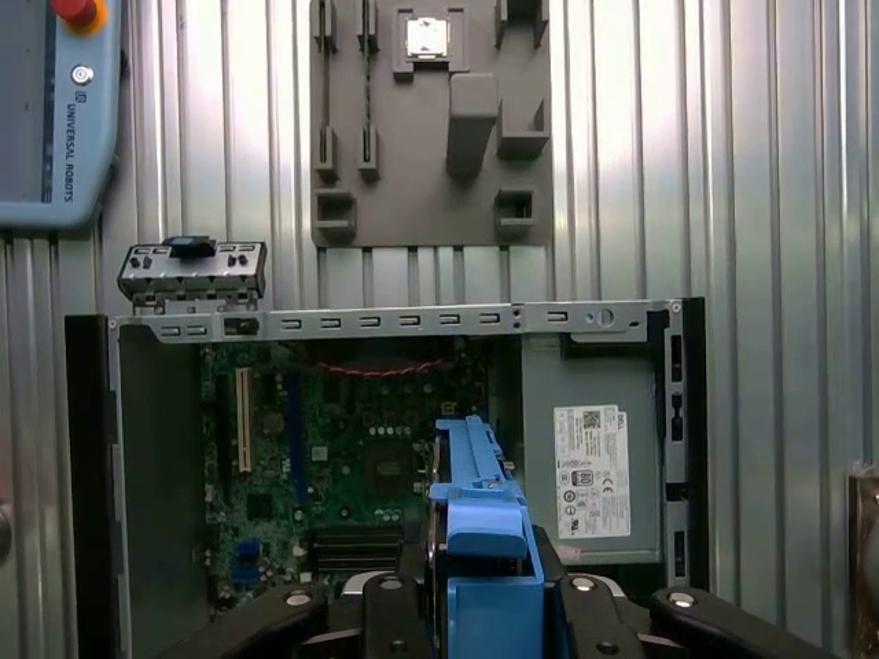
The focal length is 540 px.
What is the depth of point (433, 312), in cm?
30.1
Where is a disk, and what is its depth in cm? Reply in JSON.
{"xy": [473, 507], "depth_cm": 12.9}
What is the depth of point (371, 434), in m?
0.455
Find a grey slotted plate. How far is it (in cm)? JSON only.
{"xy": [426, 136], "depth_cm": 46.5}
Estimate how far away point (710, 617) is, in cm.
10.0
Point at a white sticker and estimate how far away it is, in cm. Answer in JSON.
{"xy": [591, 466], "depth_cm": 31.7}
